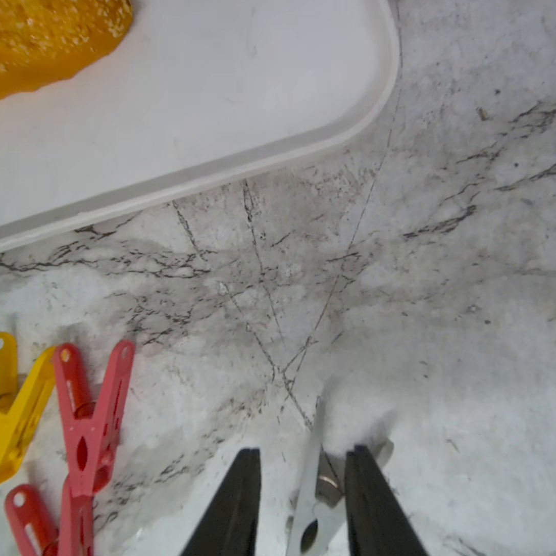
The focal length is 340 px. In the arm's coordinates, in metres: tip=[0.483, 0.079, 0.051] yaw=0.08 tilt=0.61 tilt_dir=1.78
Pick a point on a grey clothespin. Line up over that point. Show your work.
Grey clothespin: pixel (314, 513)
Going straight down, the gripper lands at: (313, 429)
Offset right in the image ≈ 0.001 m
Offset up in the image ≈ -0.029 m
Image right, in the arm's axes = (cos(yaw), sin(yaw)) = (cos(0.08), sin(0.08)) = (0.997, 0.080)
Image up, in the arm's axes = (-sin(yaw), cos(yaw)) = (-0.080, 0.997)
Move = offset right · image right + offset up · image up = 0.001 · (0.997, 0.080) + (-0.029) · (-0.080, 0.997) = (0.003, -0.029) m
Target = tip + move = (0.483, 0.079) + (0.003, -0.029) = (0.486, 0.050) m
Length of the move = √(0.003² + (-0.029)²) = 0.029 m
Already lined up (within 0.02 m)? 0.029 ≥ 0.02, so no
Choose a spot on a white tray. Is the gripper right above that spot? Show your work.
White tray: pixel (196, 137)
Going straight down, the gripper lands at: (313, 429)
Offset right in the image ≈ -0.050 m
Offset up in the image ≈ 0.112 m
Image right, in the arm's axes = (cos(yaw), sin(yaw)) = (cos(0.08), sin(0.08)) = (0.997, 0.080)
Image up, in the arm's axes = (-sin(yaw), cos(yaw)) = (-0.080, 0.997)
Move = offset right · image right + offset up · image up = -0.050 · (0.997, 0.080) + 0.112 · (-0.080, 0.997) = (-0.059, 0.108) m
Target = tip + move = (0.483, 0.079) + (-0.059, 0.108) = (0.424, 0.187) m
Length of the move = √((-0.059)² + 0.108²) = 0.123 m
Lined up (within 0.02 m)? 0.123 ≥ 0.02, so no
